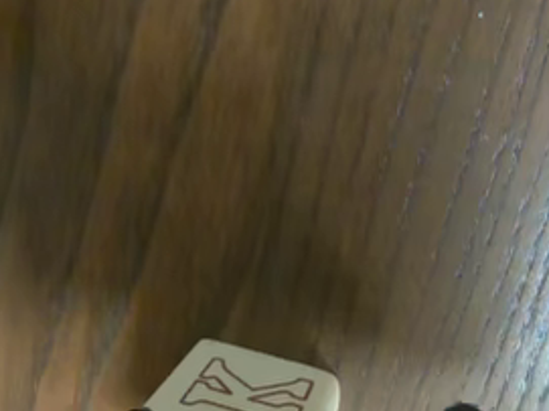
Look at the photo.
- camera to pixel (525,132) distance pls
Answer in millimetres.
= 107
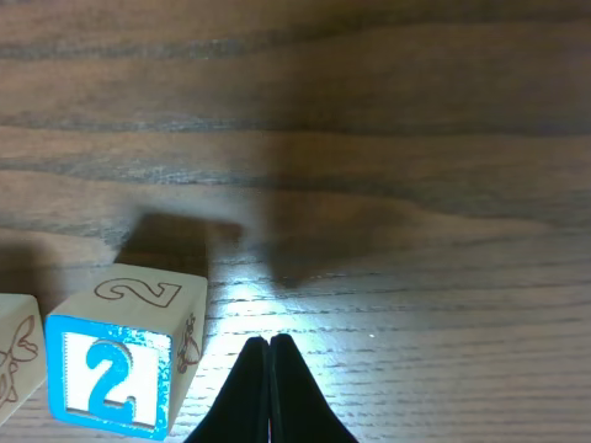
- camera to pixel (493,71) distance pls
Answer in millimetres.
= 96
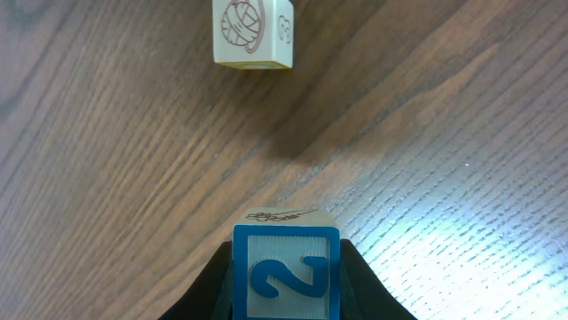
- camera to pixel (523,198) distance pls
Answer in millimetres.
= 128
